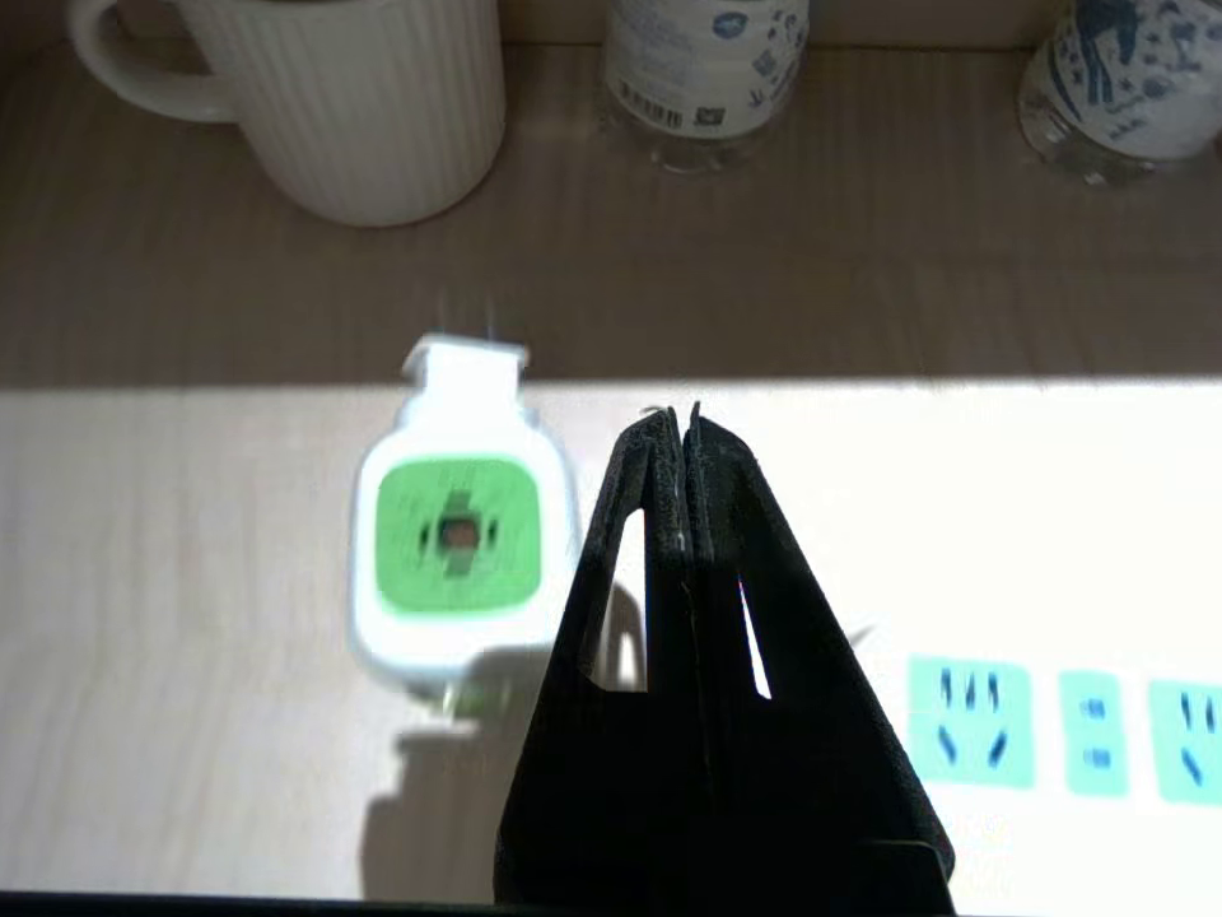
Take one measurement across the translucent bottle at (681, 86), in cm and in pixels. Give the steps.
Physical span ≈ 6.5 cm
Edge pixels: (601, 86), (793, 86)
Apparent span = 793 - 601 = 192 px
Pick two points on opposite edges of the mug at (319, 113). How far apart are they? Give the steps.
Physical span ≈ 11.3 cm
Edge pixels: (155, 113), (504, 113)
Apparent span = 504 - 155 = 349 px
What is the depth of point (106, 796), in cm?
22.9
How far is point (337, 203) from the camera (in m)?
0.28
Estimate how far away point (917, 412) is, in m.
0.28
